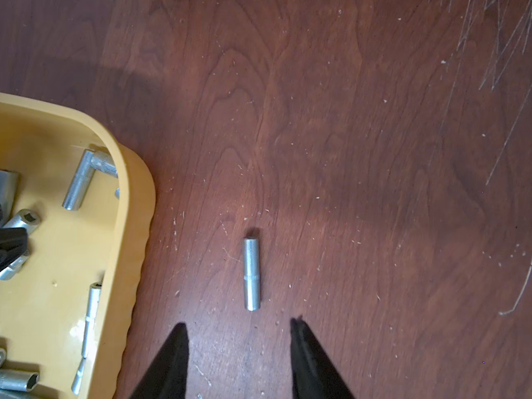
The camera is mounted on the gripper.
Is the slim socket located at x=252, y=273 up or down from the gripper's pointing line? It's down.
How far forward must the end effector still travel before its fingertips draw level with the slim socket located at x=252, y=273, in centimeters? Estimated 8.4 centimeters.
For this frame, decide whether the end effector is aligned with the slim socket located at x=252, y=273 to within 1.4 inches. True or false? False
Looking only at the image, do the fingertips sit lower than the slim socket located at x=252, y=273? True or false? True.
